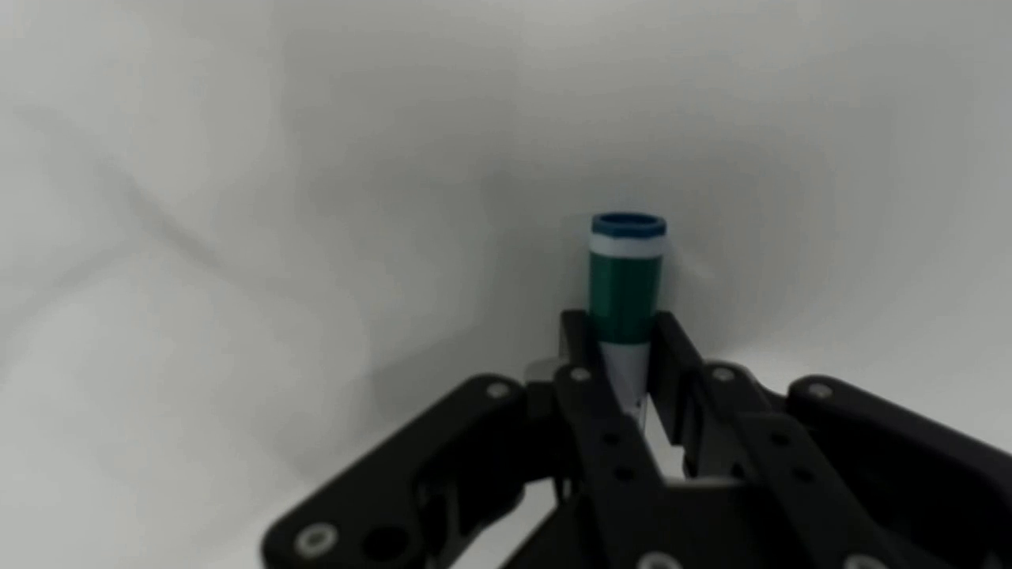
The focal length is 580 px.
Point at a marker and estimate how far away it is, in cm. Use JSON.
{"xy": [627, 234], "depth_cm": 14.8}
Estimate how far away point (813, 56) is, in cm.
15.1
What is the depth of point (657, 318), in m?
0.161
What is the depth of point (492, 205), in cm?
16.3
